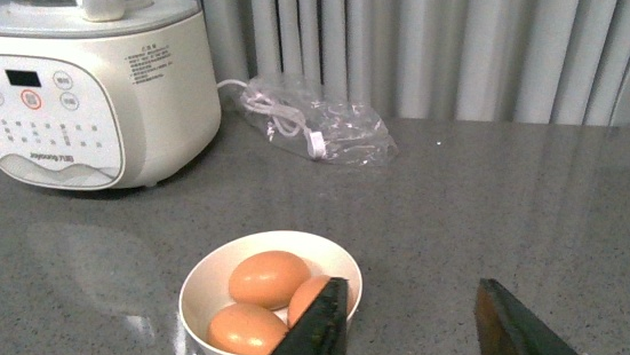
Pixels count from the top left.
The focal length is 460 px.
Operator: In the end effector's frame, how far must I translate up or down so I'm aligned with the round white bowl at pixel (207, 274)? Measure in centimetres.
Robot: 14.1 cm down.
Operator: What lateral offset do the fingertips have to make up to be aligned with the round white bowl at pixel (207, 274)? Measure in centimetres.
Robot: 12.0 cm left.
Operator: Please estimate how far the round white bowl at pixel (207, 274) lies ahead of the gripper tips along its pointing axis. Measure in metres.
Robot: About 0.169 m.
